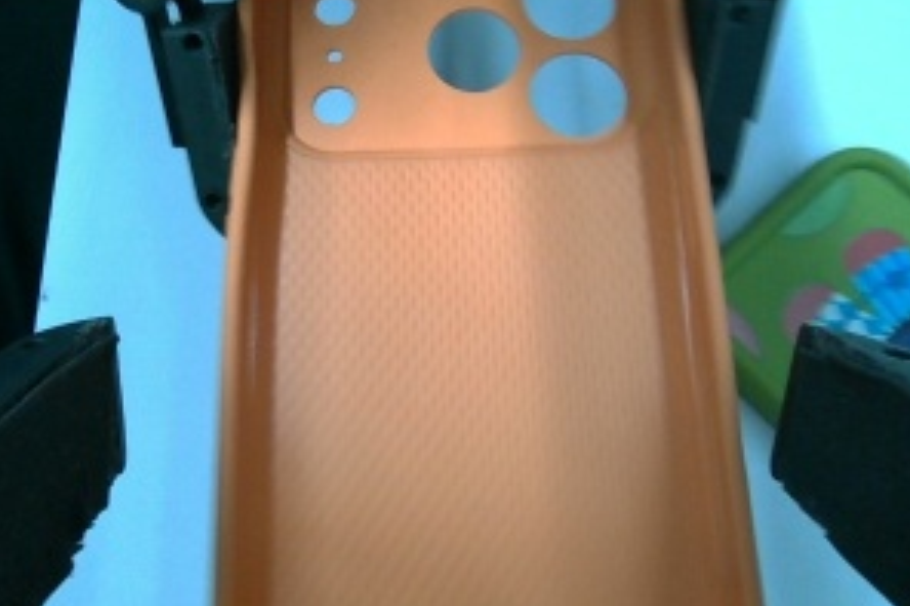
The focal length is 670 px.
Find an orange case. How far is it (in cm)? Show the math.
Position in the image: (484, 509)
Edge pixels: (229, 289), (717, 289)
Size in the image = 717 − 229 = 488 px
True size ≈ 7.7 cm
Depth = focal length × true size / size in the image = 670 × 7.7 / 488 = 10.6 cm
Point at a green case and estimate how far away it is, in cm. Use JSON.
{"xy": [862, 256], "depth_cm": 17.1}
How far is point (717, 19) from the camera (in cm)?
10.4
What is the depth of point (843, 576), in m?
0.160
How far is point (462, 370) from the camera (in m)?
0.109
